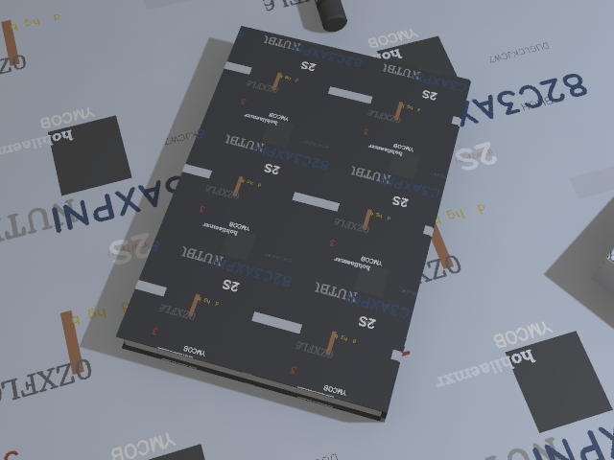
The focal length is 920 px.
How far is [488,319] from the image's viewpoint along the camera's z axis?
1.515ft

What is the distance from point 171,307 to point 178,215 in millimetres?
50

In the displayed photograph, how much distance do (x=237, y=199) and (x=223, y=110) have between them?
0.182 ft

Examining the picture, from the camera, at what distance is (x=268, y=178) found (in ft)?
1.566

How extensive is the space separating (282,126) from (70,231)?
0.125m

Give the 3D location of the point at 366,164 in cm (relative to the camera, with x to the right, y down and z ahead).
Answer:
(3.1, -3.4, 48.2)

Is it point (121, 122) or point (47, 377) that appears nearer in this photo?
point (47, 377)

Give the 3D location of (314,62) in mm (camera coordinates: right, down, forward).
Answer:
(4, -93, 511)

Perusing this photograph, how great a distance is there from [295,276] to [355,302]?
1.28 inches

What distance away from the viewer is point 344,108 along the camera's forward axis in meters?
0.497

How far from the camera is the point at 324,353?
1.427ft

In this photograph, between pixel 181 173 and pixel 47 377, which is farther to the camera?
pixel 181 173

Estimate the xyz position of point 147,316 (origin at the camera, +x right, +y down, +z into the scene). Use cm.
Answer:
(-7.7, 4.2, 44.2)

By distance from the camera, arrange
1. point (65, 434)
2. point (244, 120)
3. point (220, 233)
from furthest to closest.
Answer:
point (244, 120)
point (220, 233)
point (65, 434)

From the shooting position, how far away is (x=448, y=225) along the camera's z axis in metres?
0.485

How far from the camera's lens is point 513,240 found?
1.581 feet

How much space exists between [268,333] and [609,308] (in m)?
0.174

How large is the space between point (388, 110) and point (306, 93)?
4.5 centimetres

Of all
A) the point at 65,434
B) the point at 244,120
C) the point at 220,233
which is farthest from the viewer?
the point at 244,120

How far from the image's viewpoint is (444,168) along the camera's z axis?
0.481 meters

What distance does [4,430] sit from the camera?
434 mm

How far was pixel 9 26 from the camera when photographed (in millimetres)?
542
